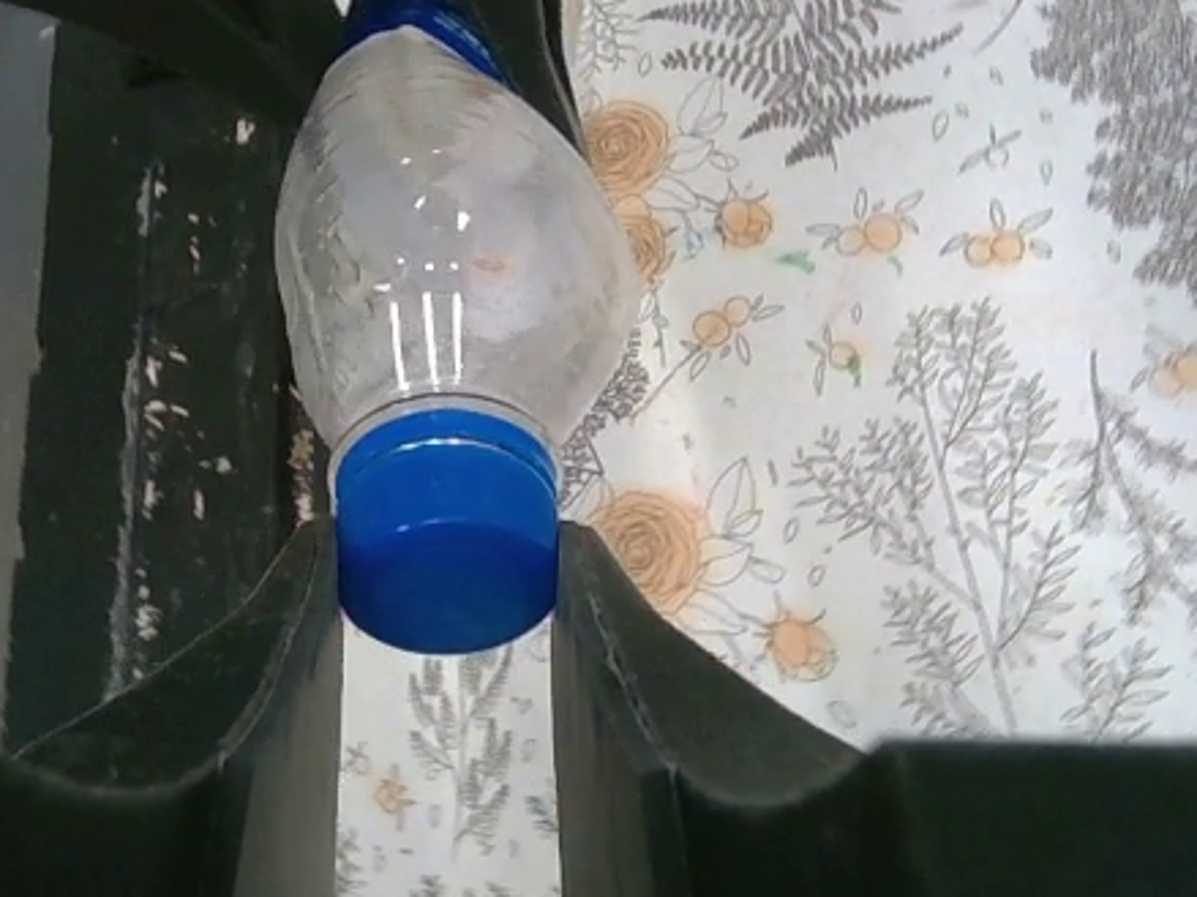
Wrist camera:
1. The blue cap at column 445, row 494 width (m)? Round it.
0.03 m
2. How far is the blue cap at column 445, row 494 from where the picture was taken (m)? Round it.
0.13 m
